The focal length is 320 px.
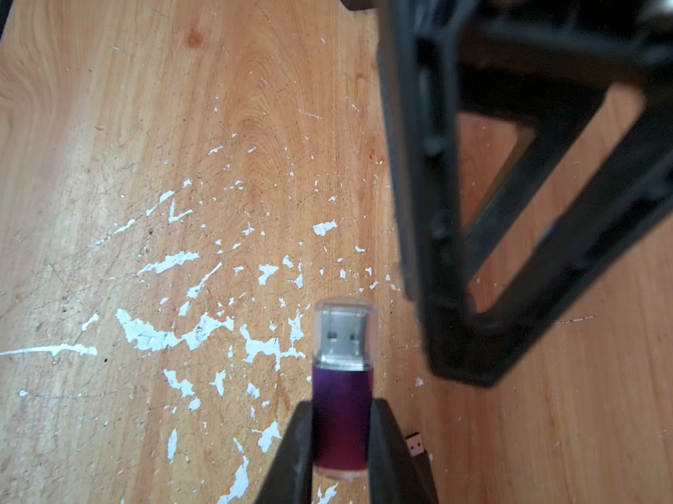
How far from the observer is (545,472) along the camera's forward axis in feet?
0.928

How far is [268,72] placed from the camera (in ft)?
0.890

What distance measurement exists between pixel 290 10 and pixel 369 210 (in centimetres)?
18.8

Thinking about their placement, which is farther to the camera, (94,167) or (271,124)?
(271,124)

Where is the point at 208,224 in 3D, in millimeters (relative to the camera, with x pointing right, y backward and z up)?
(-93, -237, 20)

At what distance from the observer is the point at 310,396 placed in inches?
9.35

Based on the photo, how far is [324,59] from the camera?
29.0 centimetres

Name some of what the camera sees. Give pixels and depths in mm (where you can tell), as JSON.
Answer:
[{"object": "purple usb drive", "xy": [342, 428], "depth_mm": 93}, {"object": "clear cover", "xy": [343, 325]}]

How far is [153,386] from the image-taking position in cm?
21.1

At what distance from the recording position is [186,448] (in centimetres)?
21.1

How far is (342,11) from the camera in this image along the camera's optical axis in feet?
1.001

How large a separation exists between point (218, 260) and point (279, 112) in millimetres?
125

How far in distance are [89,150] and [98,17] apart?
10.1 cm

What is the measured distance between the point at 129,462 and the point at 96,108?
0.714 feet

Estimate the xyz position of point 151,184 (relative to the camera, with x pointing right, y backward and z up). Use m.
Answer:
(-0.130, -0.230, 0.045)

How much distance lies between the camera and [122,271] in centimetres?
21.6

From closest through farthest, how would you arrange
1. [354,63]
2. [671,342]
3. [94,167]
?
1. [94,167]
2. [354,63]
3. [671,342]

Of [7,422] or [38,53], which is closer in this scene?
[7,422]
